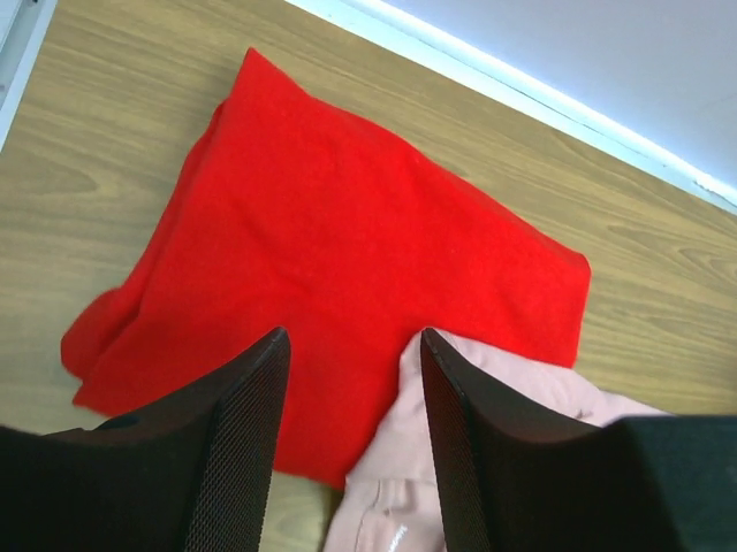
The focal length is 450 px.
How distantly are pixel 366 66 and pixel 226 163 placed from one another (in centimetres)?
13.8

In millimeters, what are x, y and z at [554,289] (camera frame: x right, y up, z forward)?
(128, -5, 315)

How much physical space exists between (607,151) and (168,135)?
36.1 cm

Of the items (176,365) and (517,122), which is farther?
(517,122)

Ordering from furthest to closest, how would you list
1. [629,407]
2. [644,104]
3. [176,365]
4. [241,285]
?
[644,104] → [629,407] → [241,285] → [176,365]

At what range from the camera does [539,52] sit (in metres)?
0.350

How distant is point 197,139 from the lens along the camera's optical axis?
254 mm

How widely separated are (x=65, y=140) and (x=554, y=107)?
0.356 m

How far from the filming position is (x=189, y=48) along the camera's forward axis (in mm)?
260

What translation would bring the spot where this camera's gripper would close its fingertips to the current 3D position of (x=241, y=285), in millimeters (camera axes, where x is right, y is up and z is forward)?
(-59, 17, 76)

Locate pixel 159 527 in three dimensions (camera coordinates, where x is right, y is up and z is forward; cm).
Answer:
(-3.0, -3.5, 6.3)

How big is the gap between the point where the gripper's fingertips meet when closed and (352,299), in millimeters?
104

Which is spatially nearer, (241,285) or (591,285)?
(241,285)

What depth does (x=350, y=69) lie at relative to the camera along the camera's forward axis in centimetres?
30.4

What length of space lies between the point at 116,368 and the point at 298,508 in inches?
4.90

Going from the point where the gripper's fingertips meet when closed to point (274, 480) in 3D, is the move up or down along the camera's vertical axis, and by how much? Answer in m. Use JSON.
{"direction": "down", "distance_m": 0.089}

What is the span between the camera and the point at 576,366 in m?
0.348

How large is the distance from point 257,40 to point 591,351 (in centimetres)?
33.0

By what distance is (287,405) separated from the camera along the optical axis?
223 millimetres

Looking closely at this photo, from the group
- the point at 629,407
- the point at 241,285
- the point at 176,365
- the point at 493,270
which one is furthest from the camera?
the point at 629,407

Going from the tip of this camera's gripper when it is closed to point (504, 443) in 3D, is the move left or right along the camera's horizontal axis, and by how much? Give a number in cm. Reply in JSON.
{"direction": "right", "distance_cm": 2.3}

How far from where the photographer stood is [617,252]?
1.270ft

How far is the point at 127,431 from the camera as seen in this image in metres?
0.066

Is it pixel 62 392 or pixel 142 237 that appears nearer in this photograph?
pixel 62 392

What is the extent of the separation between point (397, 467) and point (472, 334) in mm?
95

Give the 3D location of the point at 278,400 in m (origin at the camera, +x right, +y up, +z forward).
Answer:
(-0.026, -0.033, 0.126)

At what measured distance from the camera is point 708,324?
0.426 metres
